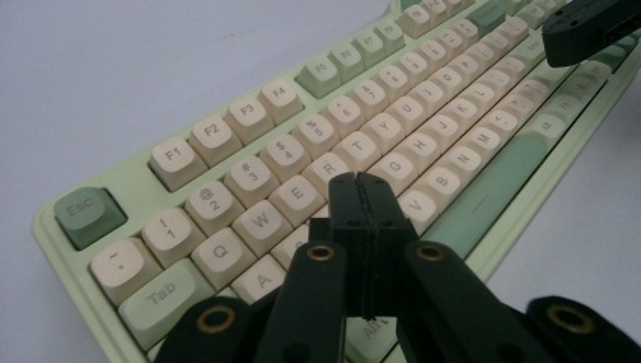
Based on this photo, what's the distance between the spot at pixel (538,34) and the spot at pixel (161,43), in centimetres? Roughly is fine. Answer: They're about 26 centimetres apart.
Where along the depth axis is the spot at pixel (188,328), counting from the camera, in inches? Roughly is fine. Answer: Somewhere near 2 inches.
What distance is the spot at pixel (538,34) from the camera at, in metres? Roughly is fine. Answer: Roughly 0.22 metres.
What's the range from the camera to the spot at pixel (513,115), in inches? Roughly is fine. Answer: Looks like 7 inches.
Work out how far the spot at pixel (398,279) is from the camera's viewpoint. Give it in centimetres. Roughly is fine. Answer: The spot at pixel (398,279) sits about 7 centimetres away.
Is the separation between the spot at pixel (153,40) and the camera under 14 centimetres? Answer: no
